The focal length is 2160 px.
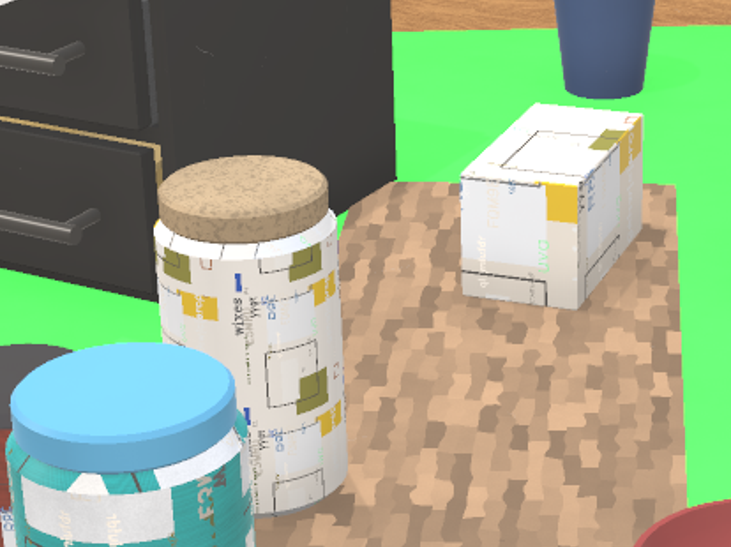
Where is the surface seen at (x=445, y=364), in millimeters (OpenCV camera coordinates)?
(42, 48, 1132)

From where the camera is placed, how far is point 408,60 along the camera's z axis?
1.626 m

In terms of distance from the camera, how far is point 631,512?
0.980m

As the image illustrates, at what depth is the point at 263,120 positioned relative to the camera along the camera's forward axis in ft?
4.088

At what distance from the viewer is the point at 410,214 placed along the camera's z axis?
133.2cm

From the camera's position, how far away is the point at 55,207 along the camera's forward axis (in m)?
1.221

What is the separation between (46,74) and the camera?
1.189m

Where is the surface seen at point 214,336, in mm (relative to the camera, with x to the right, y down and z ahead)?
(-66, 27, 948)

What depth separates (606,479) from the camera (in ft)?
3.313

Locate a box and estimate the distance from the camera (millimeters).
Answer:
(551,205), 1170 millimeters

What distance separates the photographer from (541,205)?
1172mm
